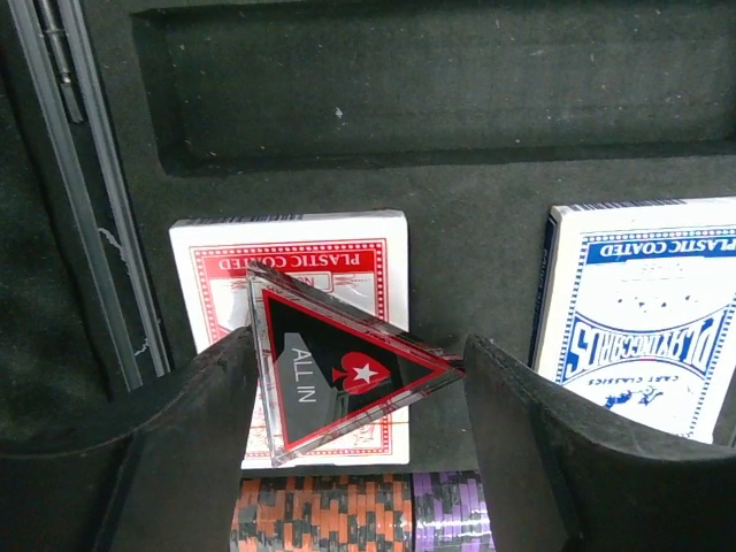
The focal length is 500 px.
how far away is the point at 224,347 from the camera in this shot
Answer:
~123mm
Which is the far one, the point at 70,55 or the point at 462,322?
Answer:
the point at 462,322
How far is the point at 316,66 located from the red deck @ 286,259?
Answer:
~56mm
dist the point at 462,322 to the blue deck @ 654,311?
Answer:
~57mm
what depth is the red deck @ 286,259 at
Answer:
~139mm
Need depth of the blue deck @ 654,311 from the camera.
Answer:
~148mm
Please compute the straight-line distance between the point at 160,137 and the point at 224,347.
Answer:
~60mm
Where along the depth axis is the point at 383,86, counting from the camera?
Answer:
~145mm
